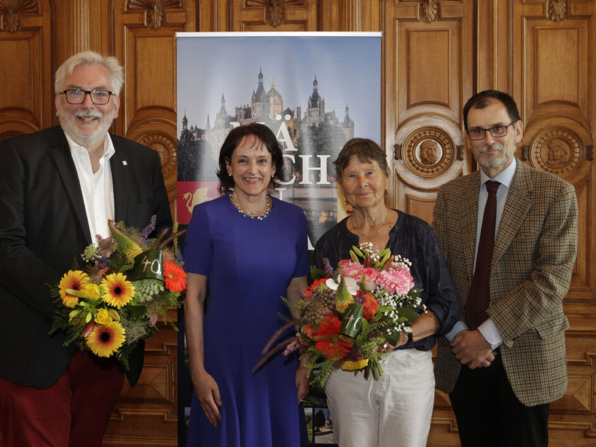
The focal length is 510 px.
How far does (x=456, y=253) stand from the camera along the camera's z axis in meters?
2.46

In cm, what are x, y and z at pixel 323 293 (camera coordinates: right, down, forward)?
(9, 25, 183)

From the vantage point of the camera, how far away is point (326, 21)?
13.1ft

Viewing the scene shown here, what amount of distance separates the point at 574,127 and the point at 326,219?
2154 mm

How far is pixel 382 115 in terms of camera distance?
4.01 metres

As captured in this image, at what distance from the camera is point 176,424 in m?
4.08

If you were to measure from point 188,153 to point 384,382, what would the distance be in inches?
77.8

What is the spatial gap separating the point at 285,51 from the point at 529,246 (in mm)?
1988

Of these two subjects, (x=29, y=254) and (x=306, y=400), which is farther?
(x=306, y=400)

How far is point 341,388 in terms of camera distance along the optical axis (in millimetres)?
2114

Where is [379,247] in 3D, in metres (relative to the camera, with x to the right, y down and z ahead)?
(0.35, 0.10, 2.19)

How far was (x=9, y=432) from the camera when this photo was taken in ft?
6.89

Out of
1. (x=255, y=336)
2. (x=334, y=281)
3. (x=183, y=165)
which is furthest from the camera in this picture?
(x=183, y=165)

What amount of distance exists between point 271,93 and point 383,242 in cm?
159

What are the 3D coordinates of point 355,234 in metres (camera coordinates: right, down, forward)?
(0.25, 0.05, 2.25)

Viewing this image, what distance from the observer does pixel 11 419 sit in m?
2.10

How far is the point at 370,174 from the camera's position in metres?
2.19

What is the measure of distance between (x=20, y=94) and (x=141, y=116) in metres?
1.05

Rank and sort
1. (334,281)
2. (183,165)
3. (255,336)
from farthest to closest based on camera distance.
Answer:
1. (183,165)
2. (255,336)
3. (334,281)

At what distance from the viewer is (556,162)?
4.00 m

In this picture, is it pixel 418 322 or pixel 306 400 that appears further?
pixel 306 400

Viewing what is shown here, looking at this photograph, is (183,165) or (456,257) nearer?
(456,257)

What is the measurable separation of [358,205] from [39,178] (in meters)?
1.38
